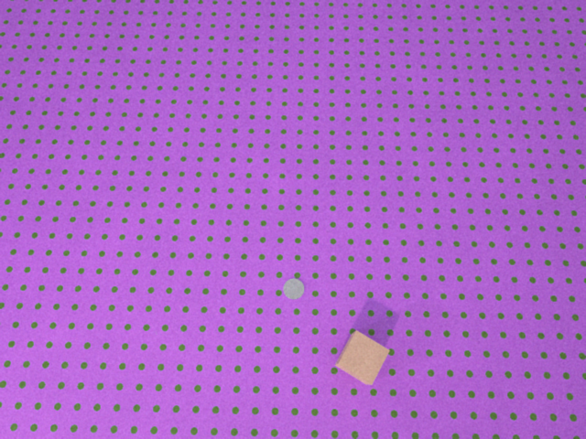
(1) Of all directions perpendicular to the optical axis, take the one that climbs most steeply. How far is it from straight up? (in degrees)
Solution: 71
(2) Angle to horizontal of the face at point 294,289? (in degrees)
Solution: 0
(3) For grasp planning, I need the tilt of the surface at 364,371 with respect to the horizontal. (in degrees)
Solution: 0
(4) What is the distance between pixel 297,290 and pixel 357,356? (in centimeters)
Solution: 11
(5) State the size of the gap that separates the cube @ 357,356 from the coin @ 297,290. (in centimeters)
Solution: 7
